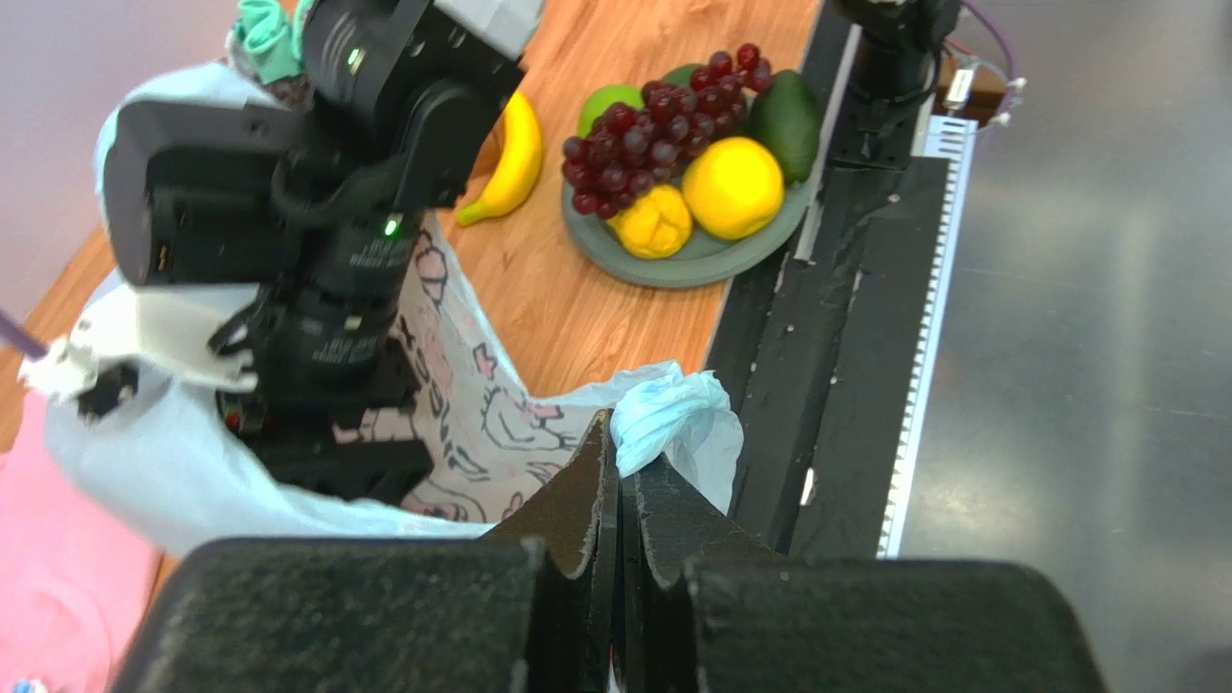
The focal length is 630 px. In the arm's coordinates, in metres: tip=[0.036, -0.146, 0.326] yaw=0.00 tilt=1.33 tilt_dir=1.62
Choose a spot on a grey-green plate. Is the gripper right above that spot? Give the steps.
Grey-green plate: pixel (695, 269)
Spot straight below the gripper: (709, 577)
Error right in the image ≈ 0.001 m
Error up in the image ≈ 0.241 m
Image right, in the arm's axes = (cos(yaw), sin(yaw)) = (cos(0.00), sin(0.00)) = (1.000, 0.000)
Image up, in the arm's axes = (-sin(yaw), cos(yaw)) = (0.000, 1.000)
Move = error right × image right + error up × image up = 0.001 × (1.000, 0.000) + 0.241 × (0.000, 1.000) = (0.001, 0.241) m
New position = tip + move = (0.036, -0.146) + (0.001, 0.241) = (0.037, 0.095) m
Distance to move = √(0.001² + 0.241²) = 0.241 m
Lined up (within 0.02 m)? 0.241 ≥ 0.02, so no
